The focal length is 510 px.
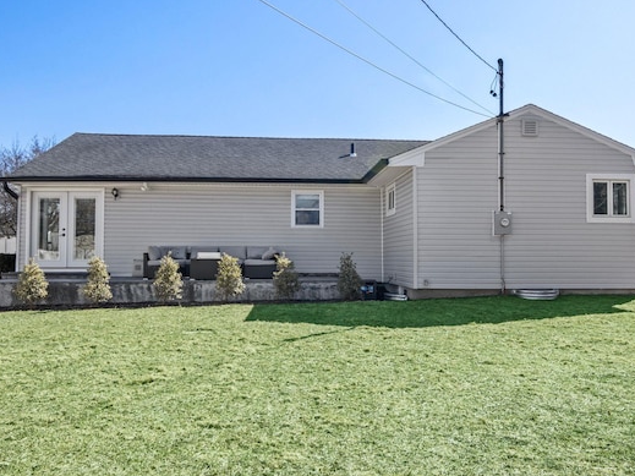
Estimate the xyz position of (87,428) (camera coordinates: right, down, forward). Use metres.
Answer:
(-1.58, 1.31, 3.56)

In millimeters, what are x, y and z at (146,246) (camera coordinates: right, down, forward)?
(-4213, 208, 12628)

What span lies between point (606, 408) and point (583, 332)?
322 cm

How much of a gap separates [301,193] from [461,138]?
4.39 metres

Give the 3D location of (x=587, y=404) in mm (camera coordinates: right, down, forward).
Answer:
(2090, 1285, 3982)

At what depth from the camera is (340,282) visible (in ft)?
34.8

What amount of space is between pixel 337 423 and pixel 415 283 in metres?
6.82

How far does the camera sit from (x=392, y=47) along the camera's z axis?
1130 cm

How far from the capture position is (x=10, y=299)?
10.1m

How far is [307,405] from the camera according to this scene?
3995mm

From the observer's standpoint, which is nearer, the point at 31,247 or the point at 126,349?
the point at 126,349

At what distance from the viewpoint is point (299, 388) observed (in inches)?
174

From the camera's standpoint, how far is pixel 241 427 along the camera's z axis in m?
3.56

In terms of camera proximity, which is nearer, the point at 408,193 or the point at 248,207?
the point at 408,193

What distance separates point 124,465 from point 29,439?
0.84 meters

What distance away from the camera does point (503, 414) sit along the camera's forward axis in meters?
3.79

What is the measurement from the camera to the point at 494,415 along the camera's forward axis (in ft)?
12.3

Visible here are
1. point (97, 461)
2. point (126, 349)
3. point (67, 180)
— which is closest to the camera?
point (97, 461)

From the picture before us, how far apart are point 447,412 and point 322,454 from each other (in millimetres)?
1159

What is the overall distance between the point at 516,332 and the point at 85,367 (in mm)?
5216

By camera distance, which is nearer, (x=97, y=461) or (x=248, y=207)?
(x=97, y=461)

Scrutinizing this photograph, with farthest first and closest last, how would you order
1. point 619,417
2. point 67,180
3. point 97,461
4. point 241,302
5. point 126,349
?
point 67,180, point 241,302, point 126,349, point 619,417, point 97,461

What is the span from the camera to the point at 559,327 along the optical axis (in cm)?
713
